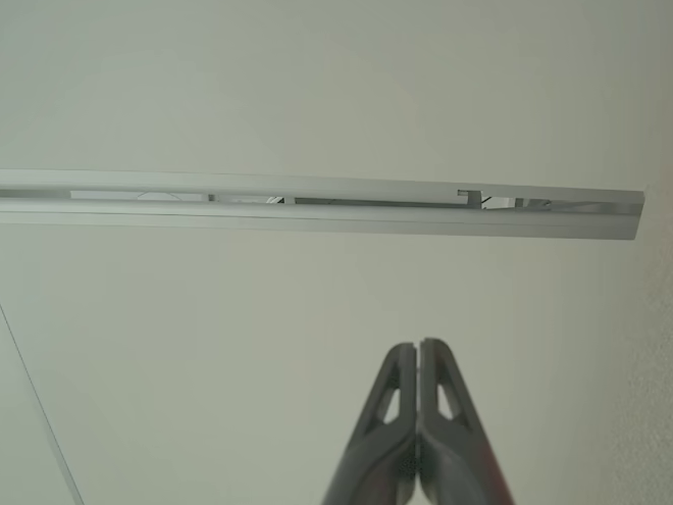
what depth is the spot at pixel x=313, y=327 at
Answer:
approximately 0.836 m
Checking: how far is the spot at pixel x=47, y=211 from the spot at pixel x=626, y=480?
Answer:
approximately 0.879 m
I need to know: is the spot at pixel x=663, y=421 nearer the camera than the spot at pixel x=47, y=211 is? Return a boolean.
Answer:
true
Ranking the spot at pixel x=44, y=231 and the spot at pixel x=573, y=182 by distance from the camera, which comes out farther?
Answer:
the spot at pixel x=44, y=231
